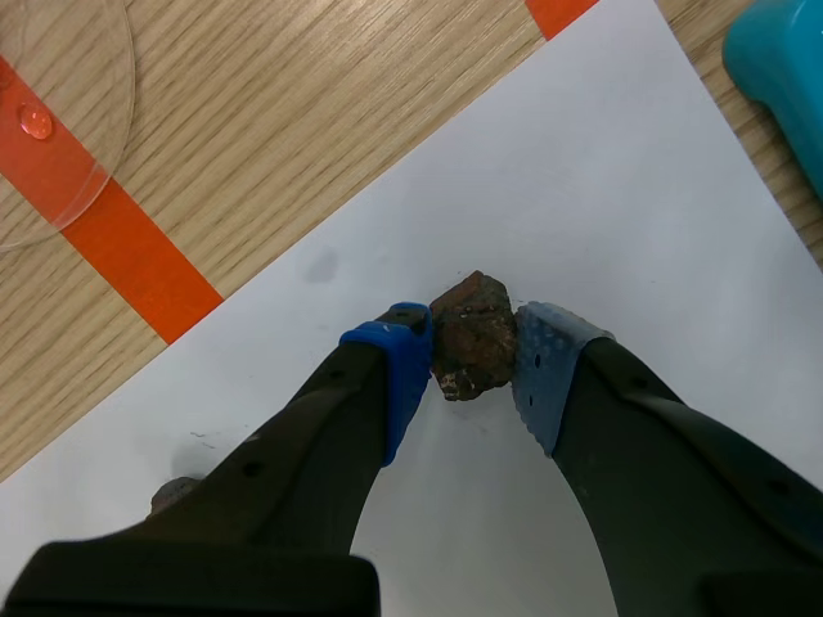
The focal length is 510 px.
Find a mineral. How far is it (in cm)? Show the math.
Pixel: (475, 332)
Endpoints: (434, 336), (516, 334)
Span in the image = √((516 − 434)² + (336 − 334)²) = 82 px
True span ≈ 2.1 cm
Depth = focal length × true span ÷ span in the image = 510 × 2.1 ÷ 82 = 13.1 cm
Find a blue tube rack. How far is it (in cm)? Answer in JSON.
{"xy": [783, 71], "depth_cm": 9.8}
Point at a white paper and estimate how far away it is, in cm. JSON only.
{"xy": [669, 207], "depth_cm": 11.6}
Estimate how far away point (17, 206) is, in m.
0.119
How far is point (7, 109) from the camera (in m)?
0.113
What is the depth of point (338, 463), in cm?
9.0
